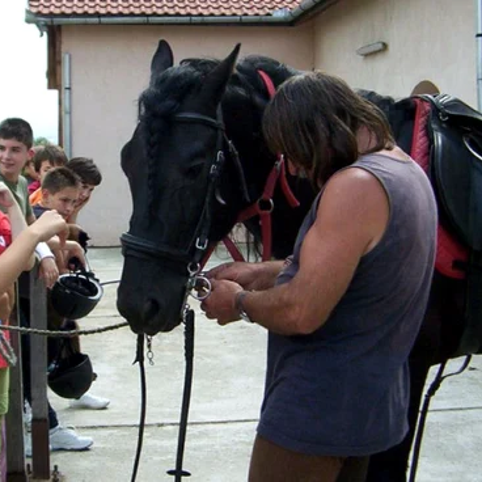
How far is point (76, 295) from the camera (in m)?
3.70
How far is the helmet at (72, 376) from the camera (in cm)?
428.9
